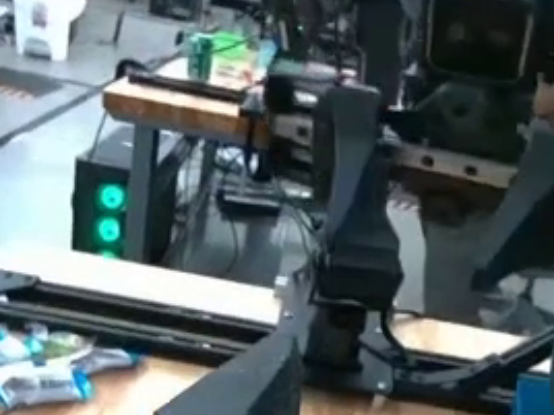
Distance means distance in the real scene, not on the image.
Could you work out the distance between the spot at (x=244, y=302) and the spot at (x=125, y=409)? About 22.4 centimeters apart.
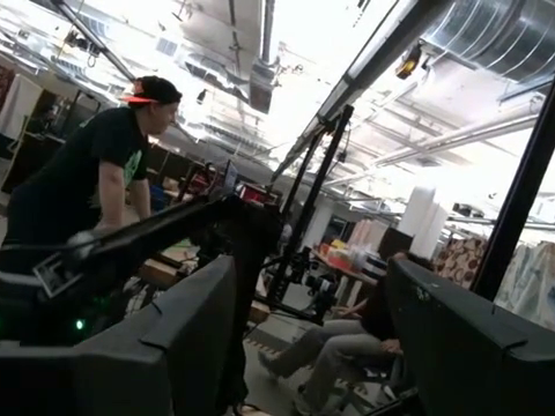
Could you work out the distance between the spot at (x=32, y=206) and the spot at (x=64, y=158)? About 21.2 centimeters apart.
